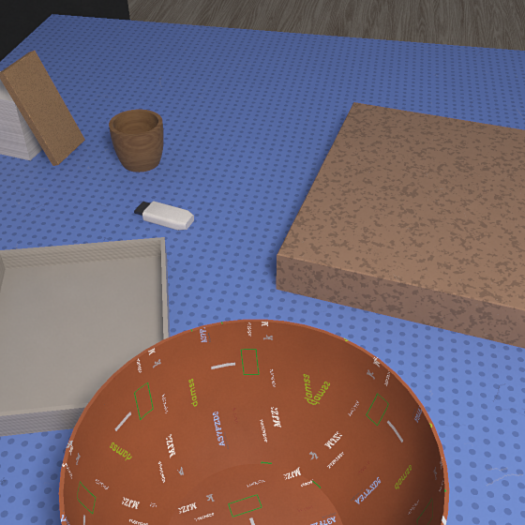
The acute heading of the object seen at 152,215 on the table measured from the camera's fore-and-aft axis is 67 degrees.
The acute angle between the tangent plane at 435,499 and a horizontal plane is 83 degrees.
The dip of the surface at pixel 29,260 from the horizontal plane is 90 degrees.
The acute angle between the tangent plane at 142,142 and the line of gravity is 1 degree.
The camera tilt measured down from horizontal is 41 degrees.
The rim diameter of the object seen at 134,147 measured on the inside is 1.5 inches.
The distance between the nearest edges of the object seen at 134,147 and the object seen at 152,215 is 1.9 inches.
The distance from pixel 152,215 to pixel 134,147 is 2.8 inches.
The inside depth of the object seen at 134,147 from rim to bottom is 1.5 inches.
